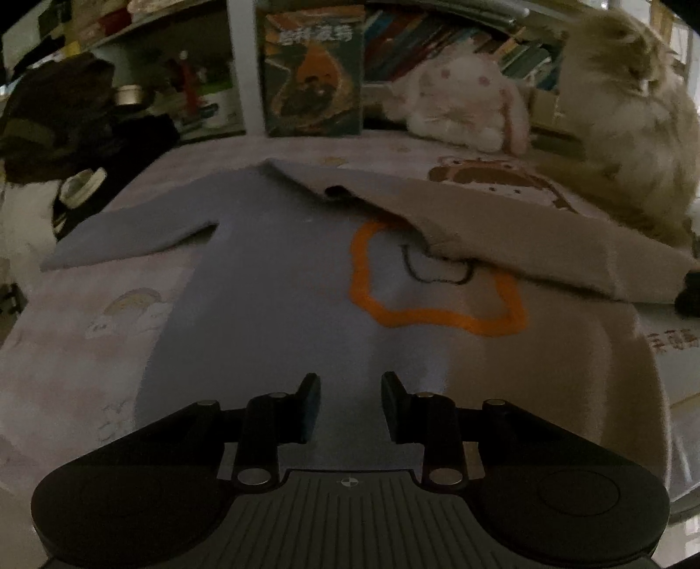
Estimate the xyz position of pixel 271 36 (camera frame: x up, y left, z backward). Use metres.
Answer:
(0.442, 0.132, -0.400)

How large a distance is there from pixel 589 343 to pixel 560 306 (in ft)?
0.134

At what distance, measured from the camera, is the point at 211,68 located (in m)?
0.565

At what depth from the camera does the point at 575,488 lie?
0.047 meters

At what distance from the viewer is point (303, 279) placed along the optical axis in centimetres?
24.8

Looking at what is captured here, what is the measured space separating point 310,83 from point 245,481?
551 mm

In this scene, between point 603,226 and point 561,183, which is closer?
point 603,226

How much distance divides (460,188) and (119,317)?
1.115 ft

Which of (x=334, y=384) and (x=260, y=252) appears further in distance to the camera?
(x=260, y=252)

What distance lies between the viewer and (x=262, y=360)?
0.197 m

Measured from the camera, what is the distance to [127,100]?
47.1 centimetres

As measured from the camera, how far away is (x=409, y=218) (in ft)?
0.875

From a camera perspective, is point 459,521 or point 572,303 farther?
point 572,303

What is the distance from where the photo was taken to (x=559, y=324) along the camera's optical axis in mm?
210

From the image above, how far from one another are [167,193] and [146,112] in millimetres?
370

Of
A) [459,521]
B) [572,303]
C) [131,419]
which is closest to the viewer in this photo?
[459,521]

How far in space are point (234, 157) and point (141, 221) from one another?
0.189 metres

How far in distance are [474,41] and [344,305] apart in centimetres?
60.1

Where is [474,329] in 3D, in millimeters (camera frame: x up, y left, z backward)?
(-19, -83, -208)

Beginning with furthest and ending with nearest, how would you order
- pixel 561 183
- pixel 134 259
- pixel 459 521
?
pixel 561 183, pixel 134 259, pixel 459 521

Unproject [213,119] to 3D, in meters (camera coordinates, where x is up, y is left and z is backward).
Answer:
(0.379, 0.286, -0.561)

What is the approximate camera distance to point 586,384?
0.173 meters

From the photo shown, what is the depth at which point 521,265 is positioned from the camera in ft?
0.801
